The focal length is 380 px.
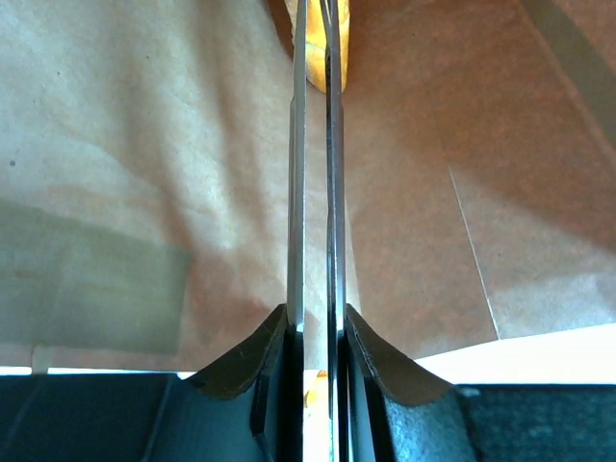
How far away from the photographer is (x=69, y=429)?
0.030m

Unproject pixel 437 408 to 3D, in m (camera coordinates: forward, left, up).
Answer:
(0.033, -0.011, -0.015)

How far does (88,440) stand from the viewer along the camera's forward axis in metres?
0.029

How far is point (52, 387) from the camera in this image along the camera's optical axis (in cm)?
3.2

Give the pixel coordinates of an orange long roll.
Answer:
(317, 58)

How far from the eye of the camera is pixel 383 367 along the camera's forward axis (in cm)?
8.2

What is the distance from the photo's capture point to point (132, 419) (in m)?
0.030

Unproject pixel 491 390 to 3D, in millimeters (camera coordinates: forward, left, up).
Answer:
(32, -15, -13)

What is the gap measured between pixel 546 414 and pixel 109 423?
36mm

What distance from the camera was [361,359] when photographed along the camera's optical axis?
87 millimetres

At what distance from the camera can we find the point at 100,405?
0.031 metres

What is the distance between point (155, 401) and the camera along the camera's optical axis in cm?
3.1
